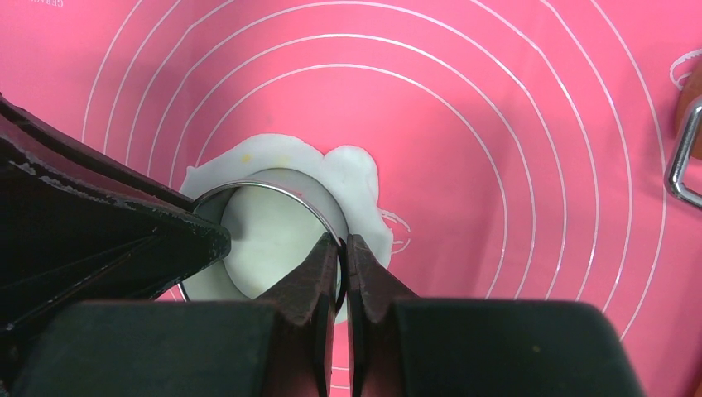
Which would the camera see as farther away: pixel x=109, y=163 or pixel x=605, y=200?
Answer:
pixel x=605, y=200
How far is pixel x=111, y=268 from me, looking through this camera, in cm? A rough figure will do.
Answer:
11 cm
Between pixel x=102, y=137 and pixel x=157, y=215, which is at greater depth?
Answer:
pixel x=102, y=137
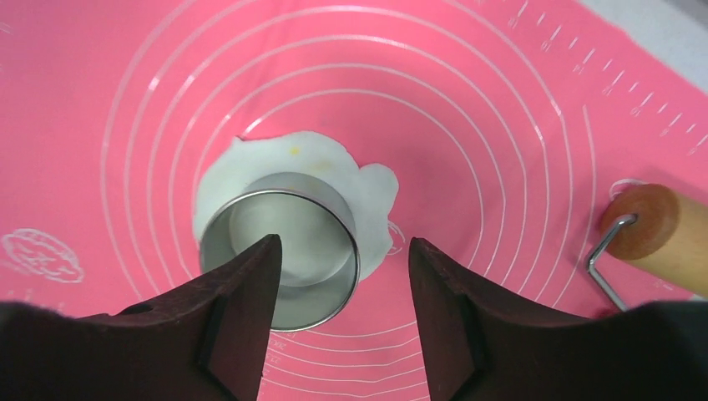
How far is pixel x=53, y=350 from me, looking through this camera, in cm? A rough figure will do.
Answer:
4 cm
